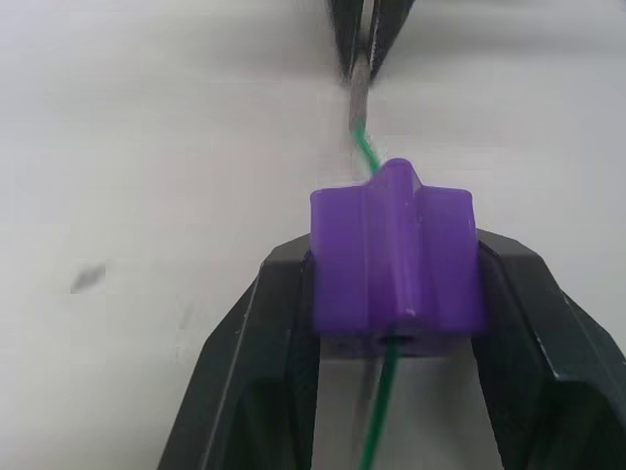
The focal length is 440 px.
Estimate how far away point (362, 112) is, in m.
0.120
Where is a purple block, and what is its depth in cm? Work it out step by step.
Location: (394, 244)
Edges: (394, 160), (399, 340)
Span in pixels = √((399 - 394)² + (340 - 160)²) = 180 px
Real span ≈ 3.3 cm
Depth = focal length · real span / span in pixels = 440 · 3.3 / 180 = 8.1 cm
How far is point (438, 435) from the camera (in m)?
0.081
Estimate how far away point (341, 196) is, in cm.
8.6
